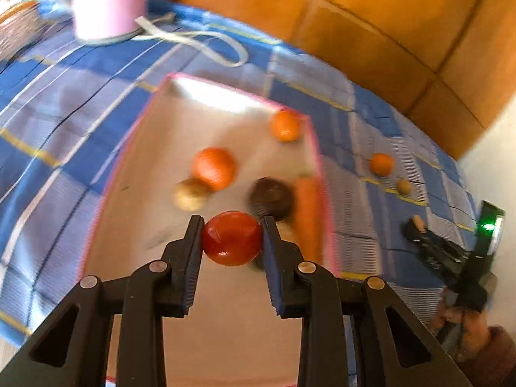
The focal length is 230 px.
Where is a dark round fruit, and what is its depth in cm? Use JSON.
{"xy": [271, 197], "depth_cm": 20.3}
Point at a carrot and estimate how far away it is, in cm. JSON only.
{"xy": [307, 197], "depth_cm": 20.9}
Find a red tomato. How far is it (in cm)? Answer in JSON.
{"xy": [231, 236], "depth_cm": 10.6}
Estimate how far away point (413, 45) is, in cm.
38.3
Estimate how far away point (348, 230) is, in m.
0.235
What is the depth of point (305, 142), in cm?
27.7
